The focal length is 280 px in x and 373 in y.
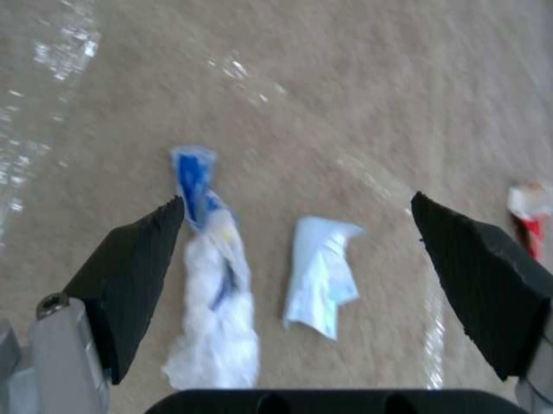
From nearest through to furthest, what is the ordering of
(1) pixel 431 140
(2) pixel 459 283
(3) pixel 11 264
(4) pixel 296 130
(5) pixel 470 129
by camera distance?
(2) pixel 459 283 → (3) pixel 11 264 → (4) pixel 296 130 → (1) pixel 431 140 → (5) pixel 470 129

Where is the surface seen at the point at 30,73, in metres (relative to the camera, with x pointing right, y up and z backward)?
(-0.223, 0.092, -0.251)

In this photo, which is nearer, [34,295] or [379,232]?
[34,295]

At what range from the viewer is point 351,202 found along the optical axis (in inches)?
16.04

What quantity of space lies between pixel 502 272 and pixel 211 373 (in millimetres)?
227

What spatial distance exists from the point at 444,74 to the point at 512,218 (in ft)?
0.965

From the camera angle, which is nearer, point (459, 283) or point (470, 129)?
point (459, 283)

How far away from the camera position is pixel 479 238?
8.8cm

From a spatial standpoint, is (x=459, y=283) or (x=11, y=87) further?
(x=11, y=87)

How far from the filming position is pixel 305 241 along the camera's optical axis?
0.333m

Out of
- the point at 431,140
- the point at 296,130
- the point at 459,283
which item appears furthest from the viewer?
the point at 431,140

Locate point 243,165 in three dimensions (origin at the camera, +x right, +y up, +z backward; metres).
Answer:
(-0.040, 0.039, -0.335)

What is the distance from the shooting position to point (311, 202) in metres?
0.372

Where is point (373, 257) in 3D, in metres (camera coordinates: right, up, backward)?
(0.139, -0.052, -0.407)

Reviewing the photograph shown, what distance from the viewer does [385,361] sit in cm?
38.1

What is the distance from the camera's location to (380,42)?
20.52 inches

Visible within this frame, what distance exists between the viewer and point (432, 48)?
613mm

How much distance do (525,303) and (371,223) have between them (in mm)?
354

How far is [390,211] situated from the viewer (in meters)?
0.444

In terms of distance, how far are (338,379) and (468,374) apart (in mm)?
269

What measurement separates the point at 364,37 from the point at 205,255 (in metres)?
0.427

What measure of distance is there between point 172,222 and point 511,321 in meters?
0.111

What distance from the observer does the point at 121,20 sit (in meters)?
0.299
